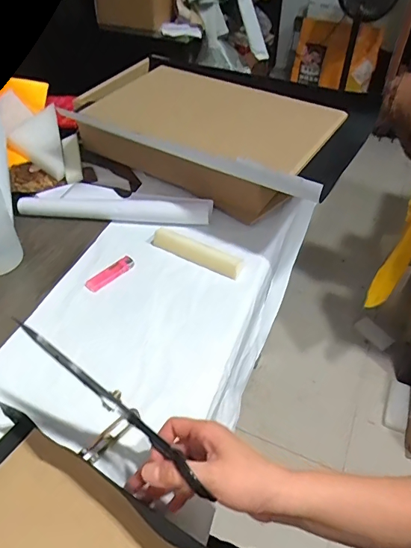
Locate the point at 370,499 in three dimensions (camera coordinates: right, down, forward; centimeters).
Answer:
(14.3, 19.5, 37.2)

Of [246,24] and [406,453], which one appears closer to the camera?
[406,453]

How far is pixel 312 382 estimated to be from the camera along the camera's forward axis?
4.423 feet

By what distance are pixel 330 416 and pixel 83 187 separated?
97.0 cm

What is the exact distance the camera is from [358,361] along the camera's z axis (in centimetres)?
138.8

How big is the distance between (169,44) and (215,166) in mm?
867

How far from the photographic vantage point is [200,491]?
342mm

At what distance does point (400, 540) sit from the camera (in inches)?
14.20

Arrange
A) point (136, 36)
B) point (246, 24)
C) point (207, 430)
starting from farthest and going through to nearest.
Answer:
point (246, 24)
point (136, 36)
point (207, 430)

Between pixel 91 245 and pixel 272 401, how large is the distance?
869mm

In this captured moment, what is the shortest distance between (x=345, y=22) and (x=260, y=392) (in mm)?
2240

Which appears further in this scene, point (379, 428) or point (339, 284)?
point (339, 284)

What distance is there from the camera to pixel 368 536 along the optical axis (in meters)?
0.37

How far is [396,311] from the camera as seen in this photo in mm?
1435

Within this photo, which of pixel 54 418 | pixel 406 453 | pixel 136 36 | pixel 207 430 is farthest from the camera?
pixel 136 36

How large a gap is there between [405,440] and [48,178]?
1.11 metres

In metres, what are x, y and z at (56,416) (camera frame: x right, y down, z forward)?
(-0.165, 0.159, 0.476)

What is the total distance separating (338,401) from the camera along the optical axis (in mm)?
1292

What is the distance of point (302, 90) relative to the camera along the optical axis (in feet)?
2.47

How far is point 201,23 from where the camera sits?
1.34 meters

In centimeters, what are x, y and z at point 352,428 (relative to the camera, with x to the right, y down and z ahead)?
(42.3, 44.7, 123.7)

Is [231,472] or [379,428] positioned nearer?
[231,472]

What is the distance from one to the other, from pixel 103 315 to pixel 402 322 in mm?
1150
